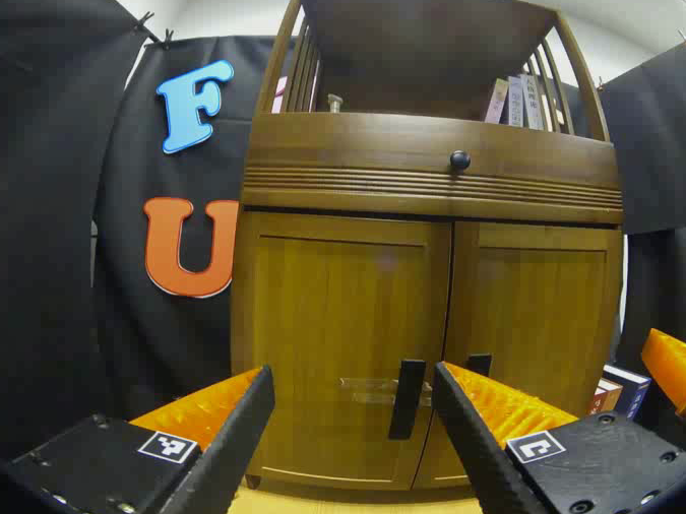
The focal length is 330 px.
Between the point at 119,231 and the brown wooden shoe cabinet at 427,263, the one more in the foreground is the brown wooden shoe cabinet at 427,263.
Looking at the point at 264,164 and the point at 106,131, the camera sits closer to the point at 264,164.
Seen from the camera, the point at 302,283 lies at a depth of 39.5 cm.
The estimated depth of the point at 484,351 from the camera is 38.7 cm.
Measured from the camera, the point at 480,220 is 37.3 cm away.
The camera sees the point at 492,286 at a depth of 38.0 cm.
